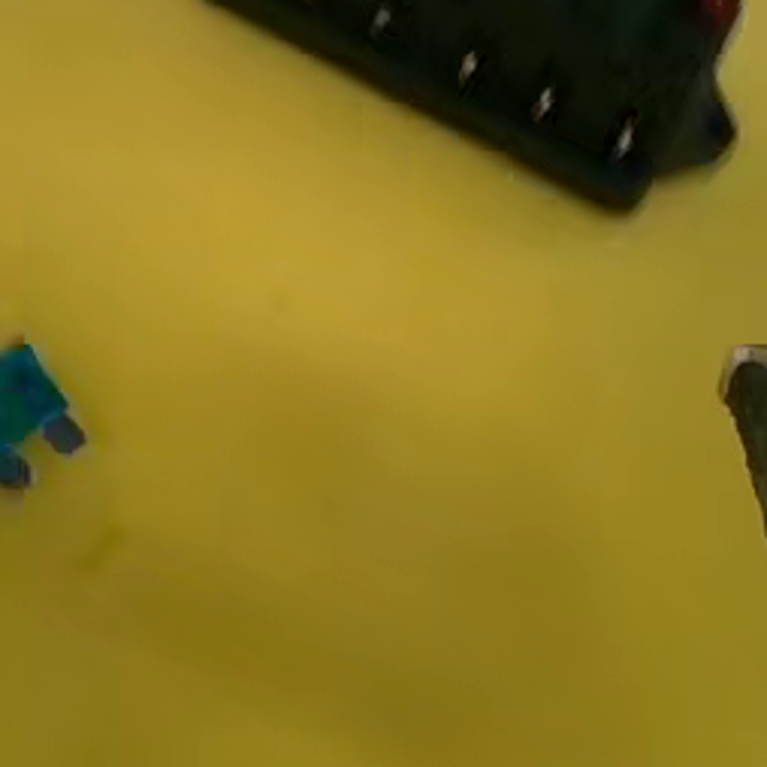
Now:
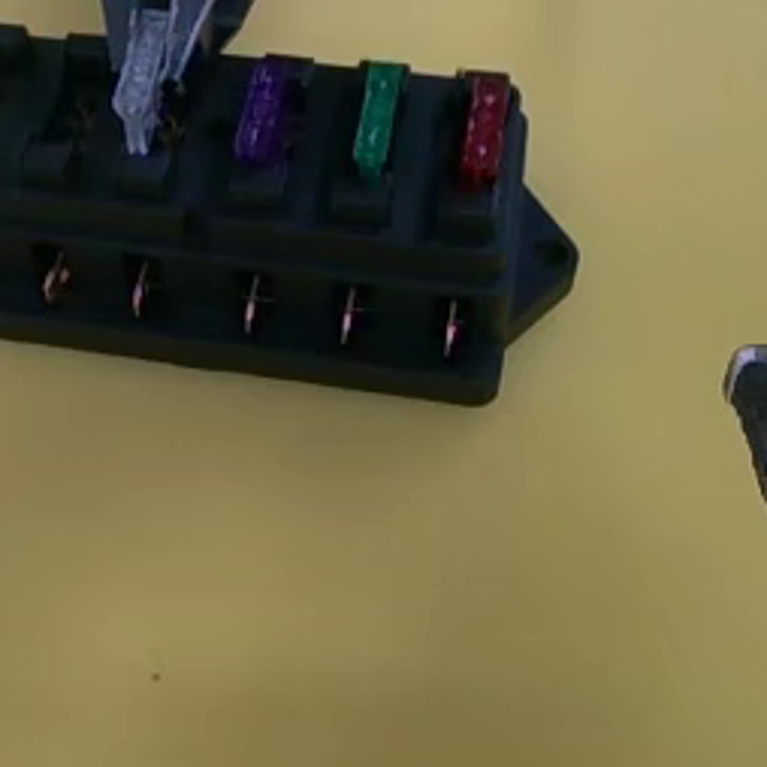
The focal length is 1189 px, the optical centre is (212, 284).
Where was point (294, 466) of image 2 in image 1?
[454, 204]
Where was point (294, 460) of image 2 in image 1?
[455, 200]
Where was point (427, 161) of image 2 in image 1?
out of view
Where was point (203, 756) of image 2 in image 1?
[320, 371]
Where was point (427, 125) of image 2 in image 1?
out of view
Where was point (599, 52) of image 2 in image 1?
out of view
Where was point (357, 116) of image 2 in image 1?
out of view
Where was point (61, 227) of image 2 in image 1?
out of view
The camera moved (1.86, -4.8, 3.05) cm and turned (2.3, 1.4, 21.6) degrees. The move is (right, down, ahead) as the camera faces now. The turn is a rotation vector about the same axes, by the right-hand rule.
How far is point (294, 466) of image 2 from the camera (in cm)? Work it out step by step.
In image 1: (454, 204)
Lens distortion: small
Without the rotation = (454, 204) rotated by (-2.3, -1.4, -21.6) degrees = (387, 174)
Parallax in y = 174 − 466 = -292 px
Pixels from centre = 174 − 284 = -110 px
Depth = (focal length × move down − pixels from centre × move ahead) / parallax = (1189 × (-4.8) − (-110) × 3.05) / (-292) = (-5707.2 − (-335.5)) / (-292) = -5371.7 / (-292) = 18.4 cm
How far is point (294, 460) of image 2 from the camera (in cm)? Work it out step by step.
In image 1: (455, 200)
Lens distortion: small
Without the rotation = (455, 200) rotated by (-2.3, -1.4, -21.6) degrees = (386, 170)
Parallax in y = 170 − 460 = -290 px
Pixels from centre = 170 − 284 = -114 px
Depth = (focal length × move down − pixels from centre × move ahead) / parallax = (1189 × (-4.8) − (-114) × 3.05) / (-290) = (-5707.2 − (-347.7)) / (-290) = -5359.5 / (-290) = 18.5 cm
